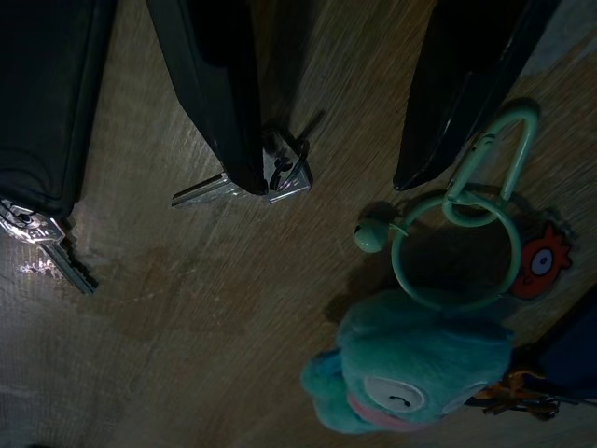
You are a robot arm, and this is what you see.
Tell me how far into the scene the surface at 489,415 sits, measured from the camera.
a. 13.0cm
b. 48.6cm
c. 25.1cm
c
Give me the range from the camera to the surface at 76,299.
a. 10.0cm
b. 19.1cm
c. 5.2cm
b
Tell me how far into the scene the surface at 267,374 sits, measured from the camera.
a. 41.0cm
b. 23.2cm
b
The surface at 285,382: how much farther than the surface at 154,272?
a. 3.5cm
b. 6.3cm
b
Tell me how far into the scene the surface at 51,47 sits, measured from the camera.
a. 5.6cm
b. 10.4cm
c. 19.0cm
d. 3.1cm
b
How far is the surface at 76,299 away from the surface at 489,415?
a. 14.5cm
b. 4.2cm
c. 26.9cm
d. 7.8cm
c
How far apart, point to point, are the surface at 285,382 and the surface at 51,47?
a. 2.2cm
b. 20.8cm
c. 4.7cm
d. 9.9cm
b
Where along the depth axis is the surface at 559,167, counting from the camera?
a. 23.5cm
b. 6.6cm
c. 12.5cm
c
